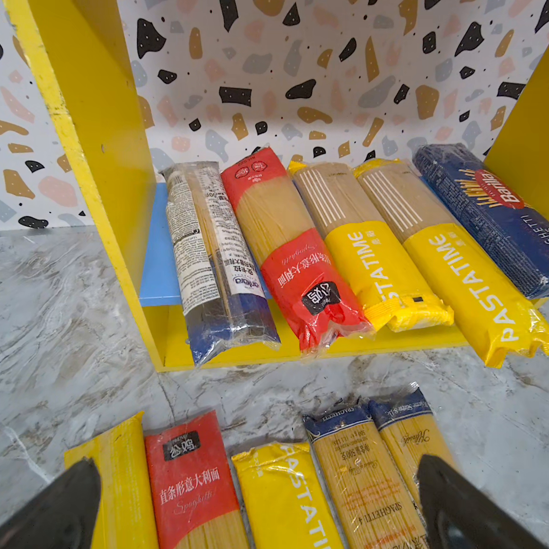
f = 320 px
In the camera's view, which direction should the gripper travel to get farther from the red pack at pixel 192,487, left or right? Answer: Right
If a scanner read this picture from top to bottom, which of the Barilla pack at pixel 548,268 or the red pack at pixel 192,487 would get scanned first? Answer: The Barilla pack
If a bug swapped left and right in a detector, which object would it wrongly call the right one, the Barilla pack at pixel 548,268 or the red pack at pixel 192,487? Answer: The red pack
